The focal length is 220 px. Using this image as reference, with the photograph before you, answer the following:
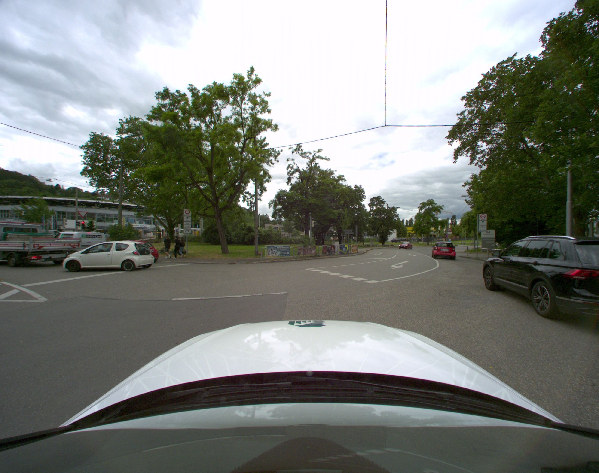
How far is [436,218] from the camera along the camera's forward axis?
61.9 m

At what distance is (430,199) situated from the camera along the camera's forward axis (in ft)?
206

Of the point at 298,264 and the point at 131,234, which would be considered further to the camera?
the point at 131,234

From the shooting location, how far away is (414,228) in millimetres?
65035

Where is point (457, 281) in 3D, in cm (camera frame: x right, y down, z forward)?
(544, 162, 795)

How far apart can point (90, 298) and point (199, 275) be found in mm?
3805

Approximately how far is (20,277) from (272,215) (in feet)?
59.4

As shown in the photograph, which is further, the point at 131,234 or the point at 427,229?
the point at 427,229

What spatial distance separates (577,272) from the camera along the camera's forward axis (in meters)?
3.69

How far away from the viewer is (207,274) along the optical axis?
388 inches

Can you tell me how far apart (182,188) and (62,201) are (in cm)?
8769

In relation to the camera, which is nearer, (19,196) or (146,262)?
(146,262)

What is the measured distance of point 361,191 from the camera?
42515 mm

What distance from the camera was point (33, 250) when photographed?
1129 centimetres

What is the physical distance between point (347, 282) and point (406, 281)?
6.65ft

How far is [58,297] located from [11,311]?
1.05 meters

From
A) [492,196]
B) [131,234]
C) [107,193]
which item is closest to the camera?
[492,196]

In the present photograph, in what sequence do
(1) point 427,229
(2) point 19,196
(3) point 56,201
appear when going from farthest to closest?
(3) point 56,201 → (2) point 19,196 → (1) point 427,229

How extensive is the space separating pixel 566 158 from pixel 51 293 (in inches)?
892

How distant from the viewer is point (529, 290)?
479cm

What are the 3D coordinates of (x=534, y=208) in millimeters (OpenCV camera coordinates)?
(22348, -2550, 21678)

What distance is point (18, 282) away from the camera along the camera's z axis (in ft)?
25.7

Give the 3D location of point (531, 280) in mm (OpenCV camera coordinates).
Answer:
(4811, 953, 4724)
